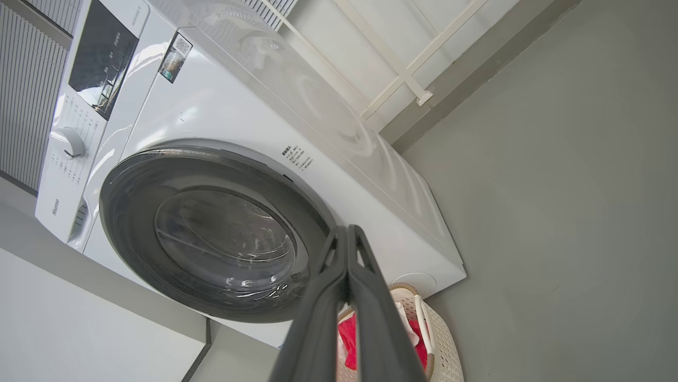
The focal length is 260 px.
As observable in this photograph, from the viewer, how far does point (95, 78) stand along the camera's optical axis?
0.395m

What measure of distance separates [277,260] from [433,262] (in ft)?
1.154

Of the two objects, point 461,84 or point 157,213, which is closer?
point 157,213

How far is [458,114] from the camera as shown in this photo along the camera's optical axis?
1.042 metres

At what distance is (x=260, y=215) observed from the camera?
536 millimetres

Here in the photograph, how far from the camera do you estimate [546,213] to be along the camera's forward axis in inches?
20.55

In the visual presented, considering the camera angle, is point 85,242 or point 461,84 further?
point 461,84

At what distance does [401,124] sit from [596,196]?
81.4 cm

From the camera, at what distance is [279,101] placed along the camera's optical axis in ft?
1.394

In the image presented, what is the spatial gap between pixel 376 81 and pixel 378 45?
17.5 cm

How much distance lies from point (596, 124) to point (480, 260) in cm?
39.6

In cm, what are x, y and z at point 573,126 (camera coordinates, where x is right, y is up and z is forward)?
(56.7, 15.0, 59.0)

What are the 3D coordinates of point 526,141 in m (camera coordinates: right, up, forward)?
(0.514, 0.127, 0.679)

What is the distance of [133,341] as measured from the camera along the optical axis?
5.069 feet

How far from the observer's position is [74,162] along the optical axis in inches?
18.77

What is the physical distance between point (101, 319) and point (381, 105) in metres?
2.011

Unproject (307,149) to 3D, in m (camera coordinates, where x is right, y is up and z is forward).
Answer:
(-0.045, 0.064, 0.417)

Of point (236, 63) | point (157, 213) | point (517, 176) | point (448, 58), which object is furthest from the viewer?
point (448, 58)

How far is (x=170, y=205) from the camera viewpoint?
0.493 meters

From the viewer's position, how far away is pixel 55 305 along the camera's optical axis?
4.378ft

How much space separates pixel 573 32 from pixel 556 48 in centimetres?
6.6

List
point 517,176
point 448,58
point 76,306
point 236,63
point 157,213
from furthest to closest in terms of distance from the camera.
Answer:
point 76,306 > point 448,58 > point 517,176 > point 157,213 > point 236,63
